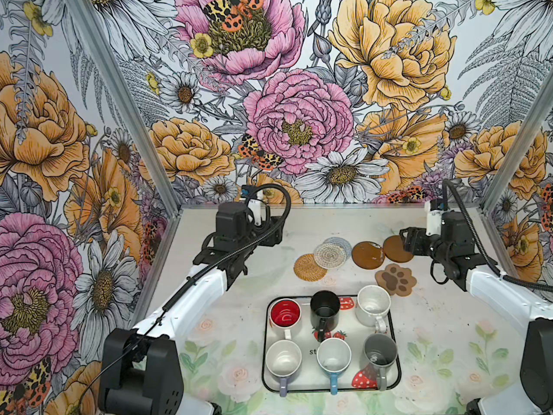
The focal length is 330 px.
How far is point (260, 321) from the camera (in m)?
0.962
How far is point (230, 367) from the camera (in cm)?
86.0
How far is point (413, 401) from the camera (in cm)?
81.0
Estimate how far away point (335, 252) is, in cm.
109.2
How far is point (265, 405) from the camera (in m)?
0.804
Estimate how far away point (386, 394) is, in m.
0.819
